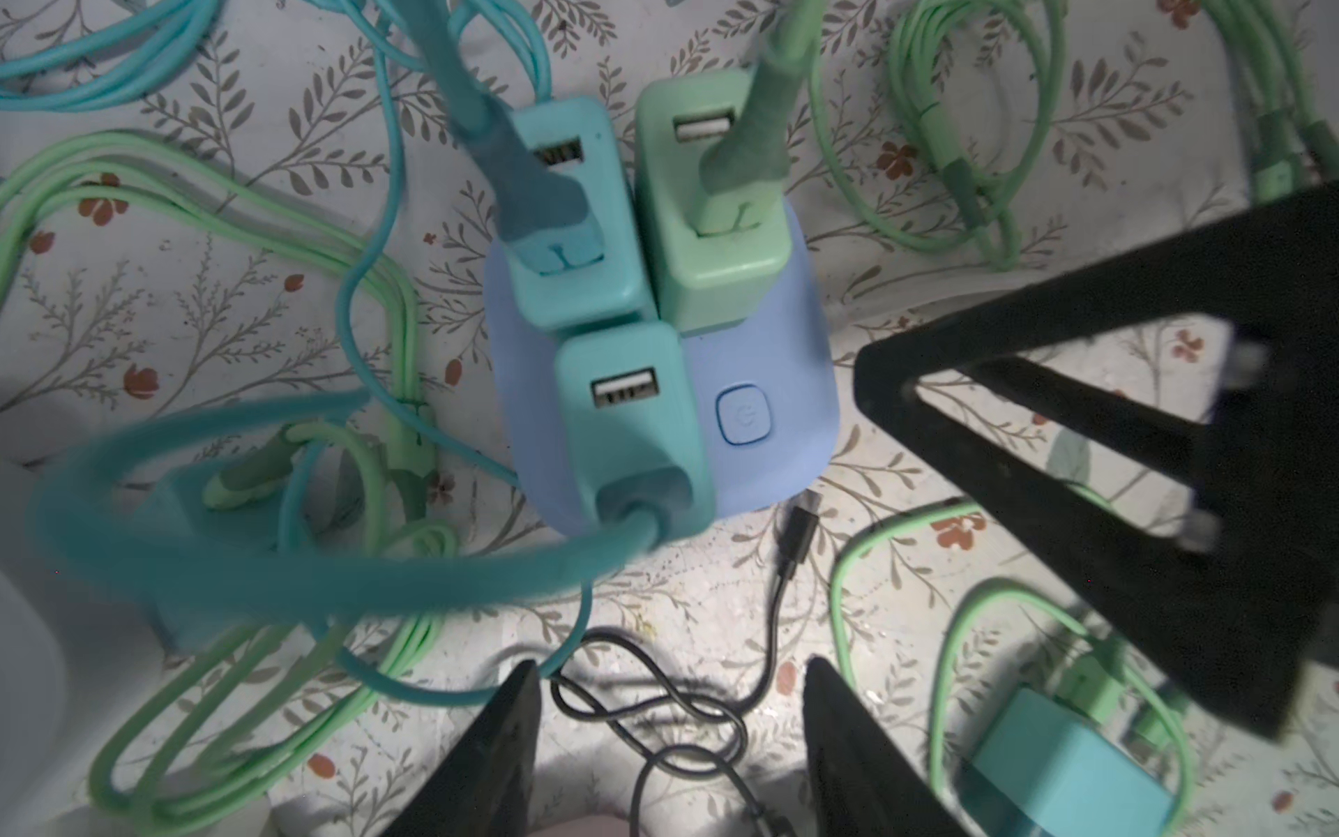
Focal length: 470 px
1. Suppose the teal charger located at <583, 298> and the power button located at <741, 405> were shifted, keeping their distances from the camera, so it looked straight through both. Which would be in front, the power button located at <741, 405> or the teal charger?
The teal charger.
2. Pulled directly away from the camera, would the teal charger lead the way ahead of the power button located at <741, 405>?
No.
